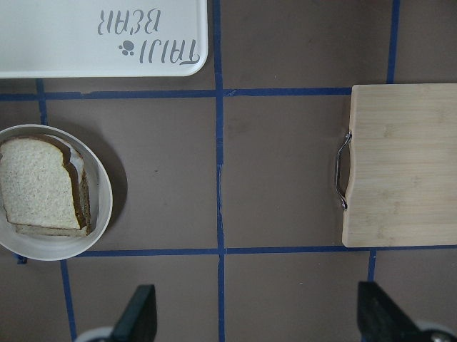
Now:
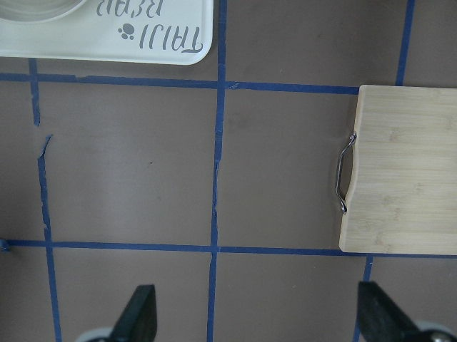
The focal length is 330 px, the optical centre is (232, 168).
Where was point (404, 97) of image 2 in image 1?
[395, 94]
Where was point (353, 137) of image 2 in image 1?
[349, 135]
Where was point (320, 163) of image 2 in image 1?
[319, 162]
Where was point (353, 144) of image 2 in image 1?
[350, 143]
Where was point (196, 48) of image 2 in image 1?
[193, 59]
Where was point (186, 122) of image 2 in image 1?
[187, 130]
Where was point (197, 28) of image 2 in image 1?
[193, 40]
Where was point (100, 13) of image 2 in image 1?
[101, 32]
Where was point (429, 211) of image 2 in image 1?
[428, 203]
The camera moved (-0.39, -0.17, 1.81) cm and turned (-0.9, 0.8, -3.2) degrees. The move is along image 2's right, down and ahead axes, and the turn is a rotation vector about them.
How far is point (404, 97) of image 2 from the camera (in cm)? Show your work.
In image 1: (395, 94)
Lens distortion: small
With the camera's turn undone = (395, 94) rotated by (0.9, -0.8, 3.2) degrees = (394, 98)
Shift in x = 394 - 404 = -10 px
Pixels from centre = 394 - 232 = 162 px
Depth = (focal length * move right - pixels from centre * move ahead) / shift = (330 * (-0.39) - 162 * 1.81) / (-10) = (-128.7 - 293.22) / (-10) = -421.92 / (-10) = 42.2 cm
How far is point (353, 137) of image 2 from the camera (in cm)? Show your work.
In image 1: (349, 135)
Lens distortion: small
With the camera's turn undone = (349, 135) rotated by (0.9, -0.8, 3.2) degrees = (346, 136)
Shift in x = 346 - 353 = -7 px, too small to triangulate
Estimated depth ≈ 44.7 cm
